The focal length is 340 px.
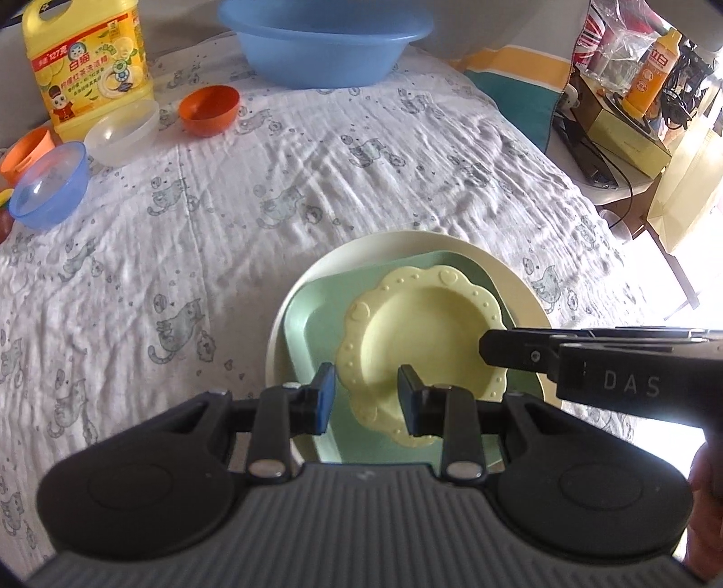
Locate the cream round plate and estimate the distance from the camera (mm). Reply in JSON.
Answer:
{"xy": [361, 253], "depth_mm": 222}

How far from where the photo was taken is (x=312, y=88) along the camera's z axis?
34.3cm

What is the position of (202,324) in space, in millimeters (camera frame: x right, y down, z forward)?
(-107, 23, 202)

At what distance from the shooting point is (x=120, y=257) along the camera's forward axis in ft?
0.714

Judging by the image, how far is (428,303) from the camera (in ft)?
0.557

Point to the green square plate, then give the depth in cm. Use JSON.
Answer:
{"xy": [312, 312], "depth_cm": 20.6}

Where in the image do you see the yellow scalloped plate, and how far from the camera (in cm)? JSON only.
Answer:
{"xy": [420, 334], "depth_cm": 16.8}

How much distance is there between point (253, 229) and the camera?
24.5cm

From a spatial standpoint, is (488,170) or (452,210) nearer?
(452,210)

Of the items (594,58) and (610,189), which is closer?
(610,189)

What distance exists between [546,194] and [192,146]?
369mm

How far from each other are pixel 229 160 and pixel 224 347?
0.596 feet

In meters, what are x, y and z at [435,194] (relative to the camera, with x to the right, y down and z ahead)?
(0.062, -0.083, 0.280)

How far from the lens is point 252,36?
0.876ft

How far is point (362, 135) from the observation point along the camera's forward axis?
1.029 feet

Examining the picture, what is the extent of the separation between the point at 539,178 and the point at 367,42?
234 mm

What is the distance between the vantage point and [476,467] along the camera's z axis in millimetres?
61

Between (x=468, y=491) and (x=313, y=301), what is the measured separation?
0.537 ft

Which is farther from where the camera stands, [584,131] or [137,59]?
[584,131]

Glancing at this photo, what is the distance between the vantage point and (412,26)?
0.337m
